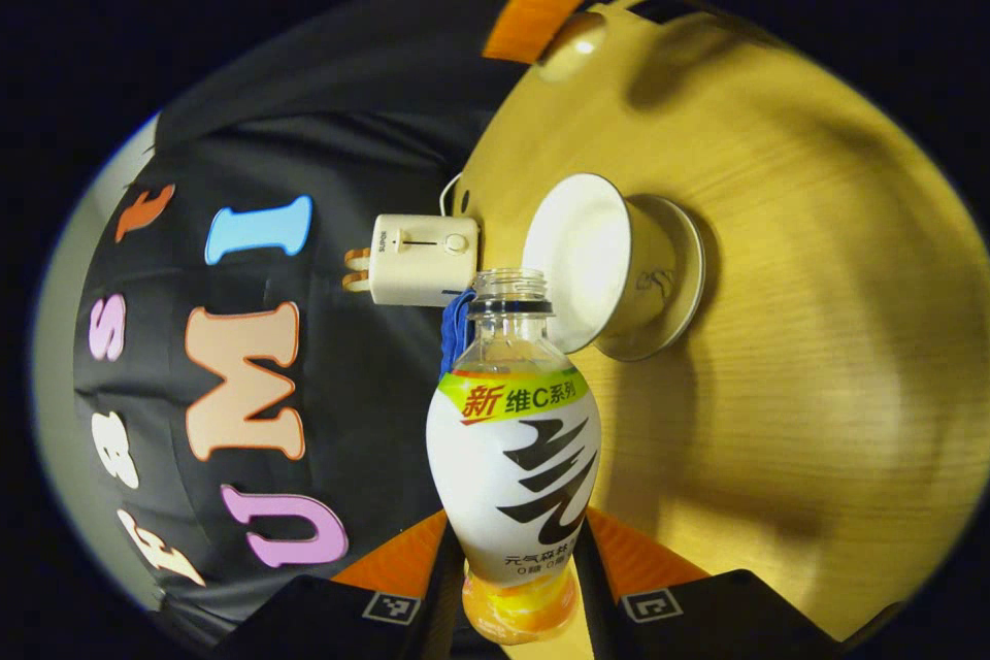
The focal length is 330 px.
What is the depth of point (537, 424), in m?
0.083
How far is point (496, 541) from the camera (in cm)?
9.1
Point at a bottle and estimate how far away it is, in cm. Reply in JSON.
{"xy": [512, 414], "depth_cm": 8.3}
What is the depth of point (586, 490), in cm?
9.6
